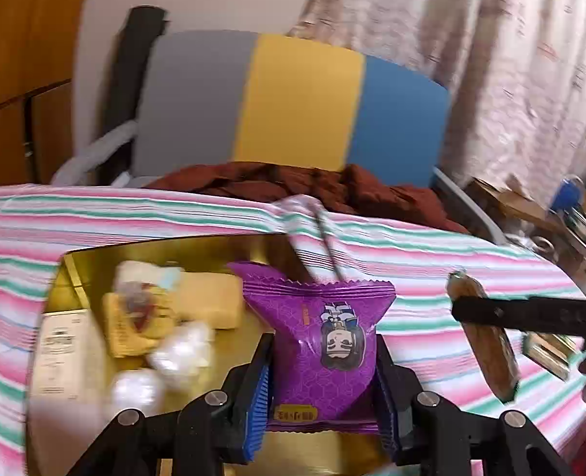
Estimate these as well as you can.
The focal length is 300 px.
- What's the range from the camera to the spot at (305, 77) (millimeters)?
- Maybe 898 millimeters.
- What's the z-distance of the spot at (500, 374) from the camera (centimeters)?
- It's roughly 15.0 centimeters from the lens.
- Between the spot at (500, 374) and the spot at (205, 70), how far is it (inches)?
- They're about 42.0 inches apart.
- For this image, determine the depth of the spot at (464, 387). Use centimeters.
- Somewhere near 27.1 centimeters.
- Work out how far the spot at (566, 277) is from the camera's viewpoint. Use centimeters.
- 59.4 centimeters or so.
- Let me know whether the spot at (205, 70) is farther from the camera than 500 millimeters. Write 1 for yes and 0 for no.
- 1
